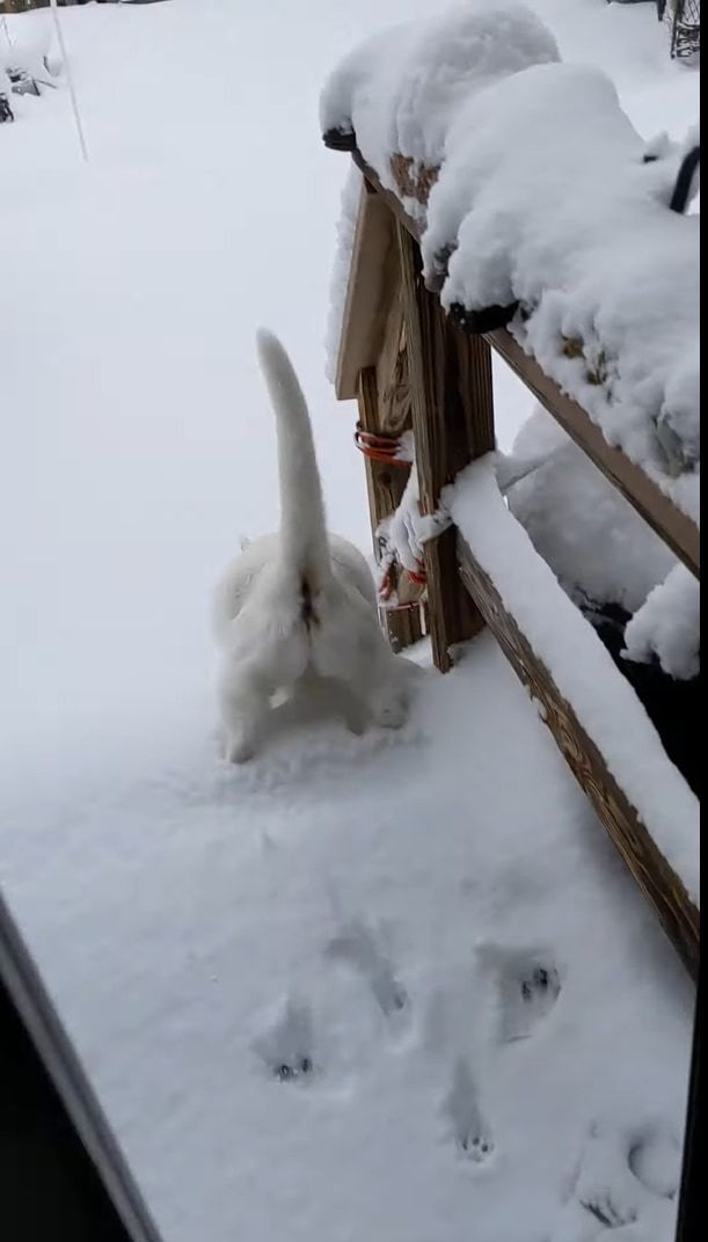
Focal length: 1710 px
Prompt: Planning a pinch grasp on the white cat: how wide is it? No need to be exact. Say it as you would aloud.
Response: eighteen centimetres

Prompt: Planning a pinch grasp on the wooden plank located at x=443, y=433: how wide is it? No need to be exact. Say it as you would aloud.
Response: eight centimetres

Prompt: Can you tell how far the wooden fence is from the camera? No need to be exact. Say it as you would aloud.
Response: one hundred ninety-six centimetres

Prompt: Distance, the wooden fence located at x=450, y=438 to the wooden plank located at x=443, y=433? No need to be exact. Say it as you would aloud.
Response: one centimetre

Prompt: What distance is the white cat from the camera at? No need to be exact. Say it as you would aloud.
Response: one hundred ninety-six centimetres

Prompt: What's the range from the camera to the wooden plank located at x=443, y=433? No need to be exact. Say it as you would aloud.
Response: one hundred ninety-five centimetres

